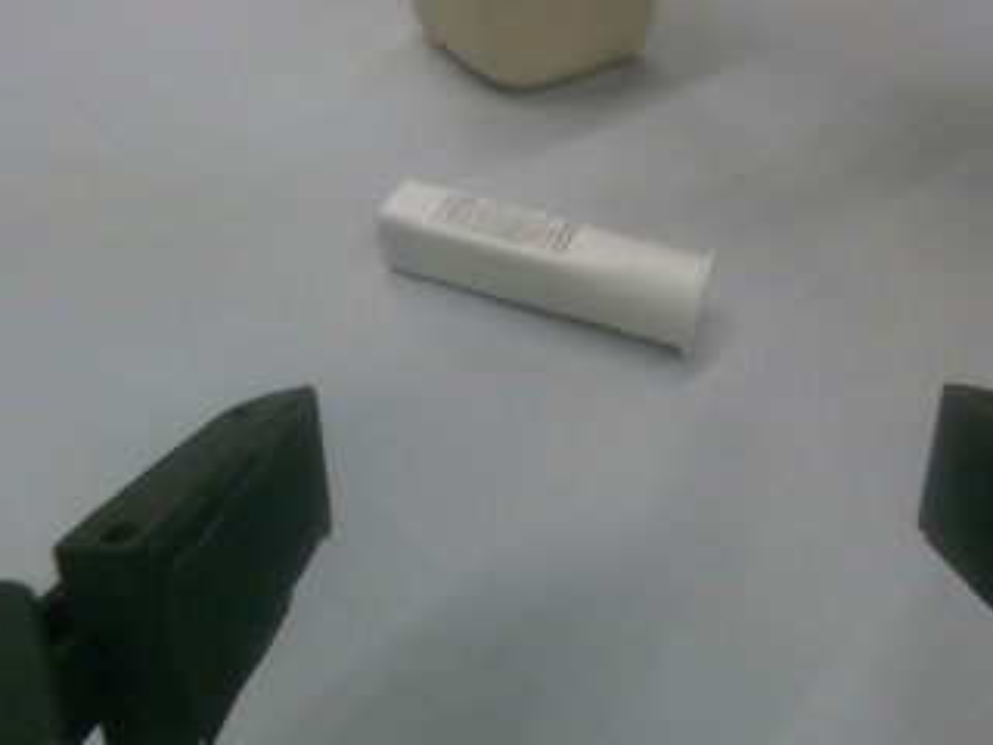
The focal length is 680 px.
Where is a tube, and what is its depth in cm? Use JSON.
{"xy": [544, 262], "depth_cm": 17.1}
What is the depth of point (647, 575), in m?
0.14
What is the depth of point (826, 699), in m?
0.13
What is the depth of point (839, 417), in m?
0.17
